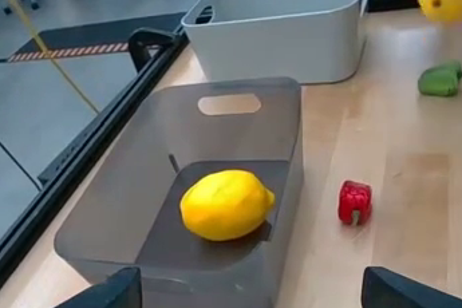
<question>The dark grey bin at x=225, y=120 — how much sideways and how much up or down to line up?</question>
<answer>Left 0.1 inches, up 0.2 inches.</answer>
